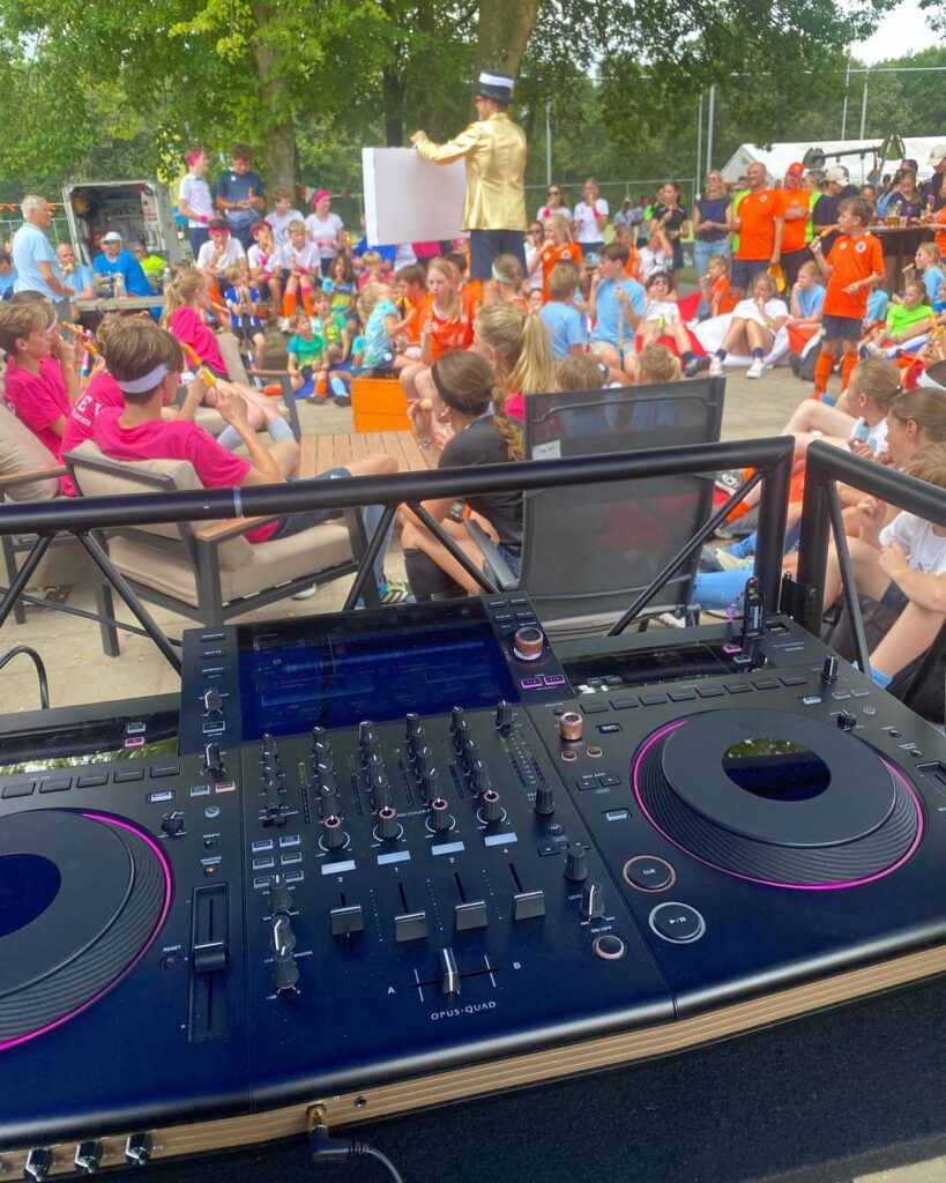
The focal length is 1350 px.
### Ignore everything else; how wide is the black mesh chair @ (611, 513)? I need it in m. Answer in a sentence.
That'd be about 0.65 metres.

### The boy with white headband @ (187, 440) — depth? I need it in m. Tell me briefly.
About 3.46 metres.

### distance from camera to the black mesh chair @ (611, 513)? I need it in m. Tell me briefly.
About 3.19 metres from the camera.

